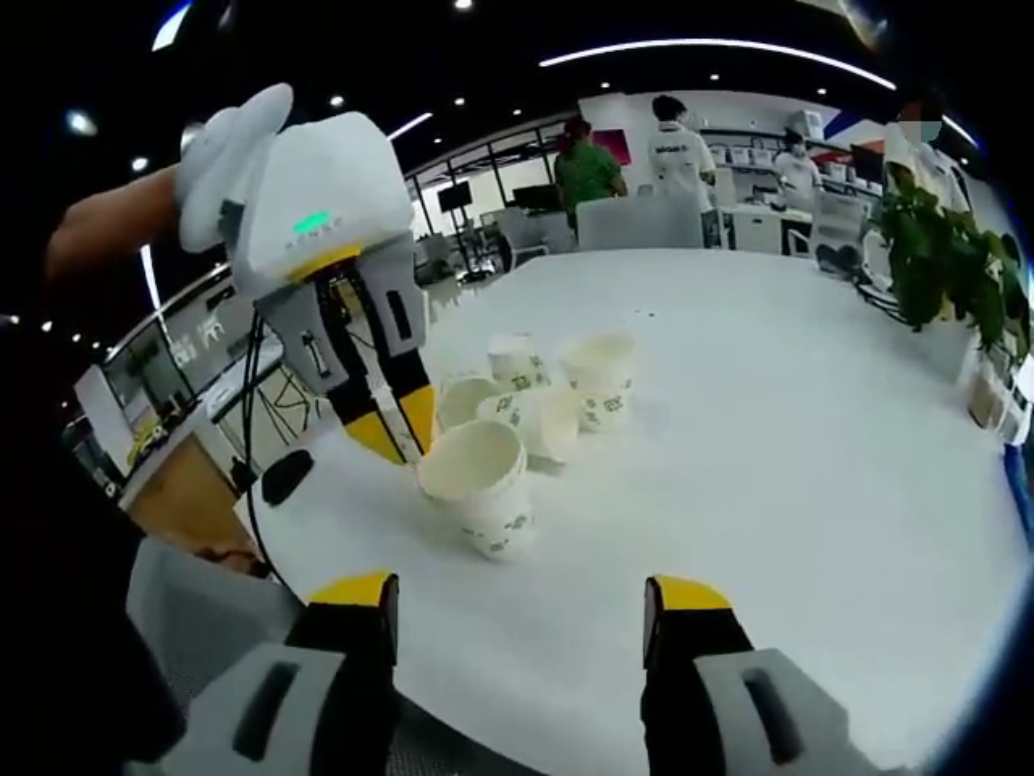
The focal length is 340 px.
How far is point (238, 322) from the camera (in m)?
3.982
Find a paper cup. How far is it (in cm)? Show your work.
Pixel: (543, 416)
Endpoints: (529, 390), (529, 451)
Size in pixels = 451 - 390 = 61 px
Real size ≈ 5.5 cm
Distance from the camera = focal length × real size / size in pixels = 340 × 5.5 / 61 = 30.7 cm
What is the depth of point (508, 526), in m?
0.224
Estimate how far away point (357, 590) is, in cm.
8.7
